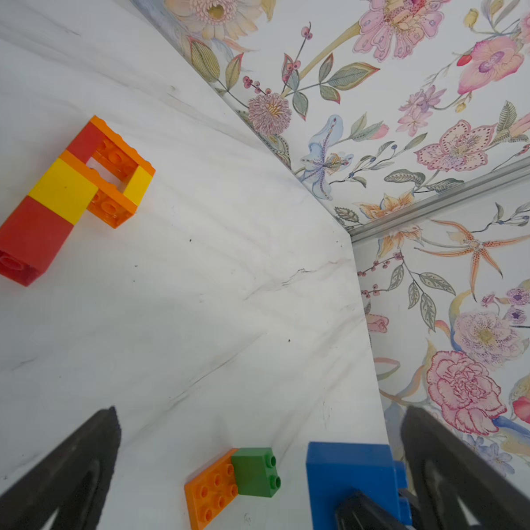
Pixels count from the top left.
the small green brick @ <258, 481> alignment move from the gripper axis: 0.003 meters left; 0.190 meters down.
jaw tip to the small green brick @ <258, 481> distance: 0.209 meters.
